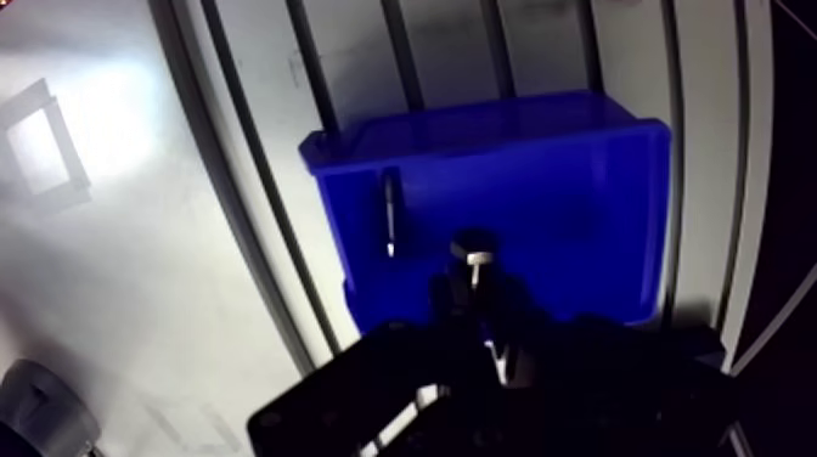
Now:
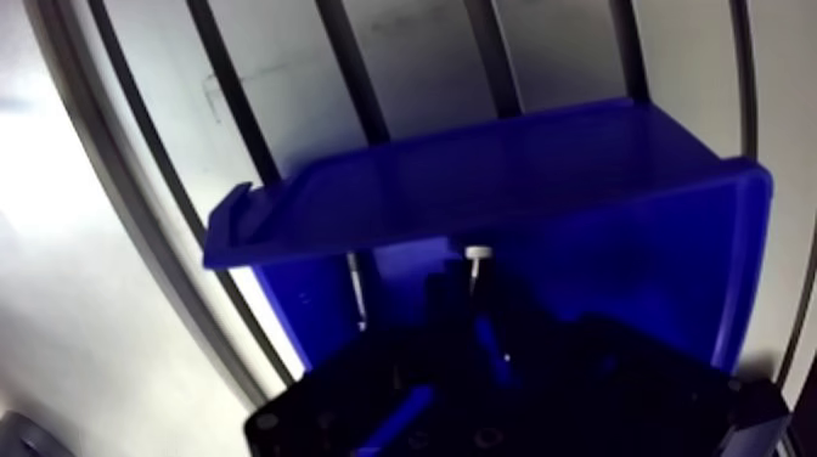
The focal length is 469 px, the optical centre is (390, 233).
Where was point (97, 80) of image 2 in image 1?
[195, 45]
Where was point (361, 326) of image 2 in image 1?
[389, 249]
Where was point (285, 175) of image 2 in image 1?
[343, 129]
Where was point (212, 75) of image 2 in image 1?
[297, 51]
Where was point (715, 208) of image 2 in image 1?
[640, 154]
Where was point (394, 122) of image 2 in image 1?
[428, 95]
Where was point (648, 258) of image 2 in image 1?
[602, 205]
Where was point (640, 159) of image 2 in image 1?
[590, 119]
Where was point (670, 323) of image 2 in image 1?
[618, 251]
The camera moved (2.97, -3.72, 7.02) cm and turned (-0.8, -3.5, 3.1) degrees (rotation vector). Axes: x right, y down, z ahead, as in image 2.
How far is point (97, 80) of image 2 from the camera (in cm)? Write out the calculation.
Same point in image 1: (195, 45)
Lens distortion: too large to triangulate
Depth ≈ 17.7 cm
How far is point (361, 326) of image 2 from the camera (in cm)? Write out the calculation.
Same point in image 1: (389, 249)
Lens distortion: small
Corrected for the turn = (389, 249) rotated by (0.8, 3.5, -3.1) degrees = (418, 242)
Disparity in y = 242 − 326 = -84 px
Pixels from centre = 242 − 233 = 9 px
Depth = (focal length × move down − pixels from centre × move ahead) ÷ disparity = (469 × (-3.72) − 9 × 7.02) ÷ (-84) = (-1744.68 − 63.18) ÷ (-84) = -1807.86 ÷ (-84) = 21.5 cm
